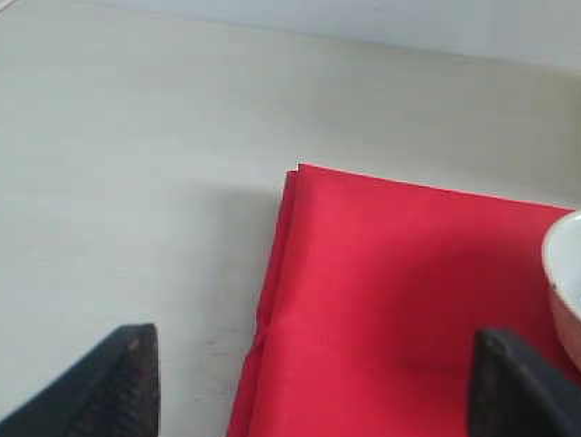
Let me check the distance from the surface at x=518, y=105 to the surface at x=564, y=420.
about 53.1 cm
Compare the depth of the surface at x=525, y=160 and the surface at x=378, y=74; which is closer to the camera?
the surface at x=525, y=160
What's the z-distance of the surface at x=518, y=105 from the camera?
about 57.7 cm
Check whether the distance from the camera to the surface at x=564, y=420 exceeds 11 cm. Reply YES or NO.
NO
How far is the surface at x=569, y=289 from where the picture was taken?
about 36.7 cm
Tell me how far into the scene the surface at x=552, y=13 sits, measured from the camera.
about 61.6 cm
